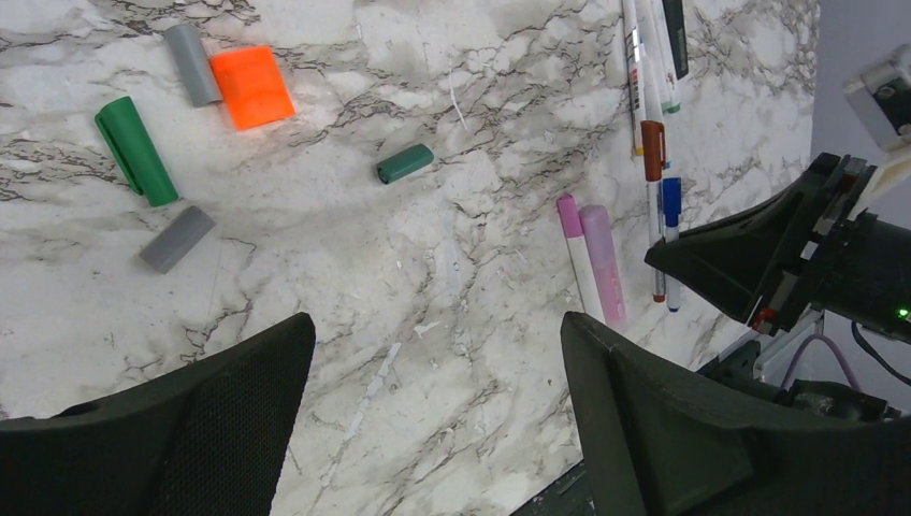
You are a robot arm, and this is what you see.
Query: How long is a straight line from the fingertips to the grey strip at <172, 244>?
Result: 124 millimetres
Query: Relative to the gripper, is the green cap at <118, 120> on the left? Write 1 for yes and 0 for no.
Result: 1
Query: In which direction and by how much should the end effector translate sideways to align with the blue-capped marker?
Result: right 150 millimetres
Query: Depth of the blue-capped marker from the viewer?
Result: 309 millimetres
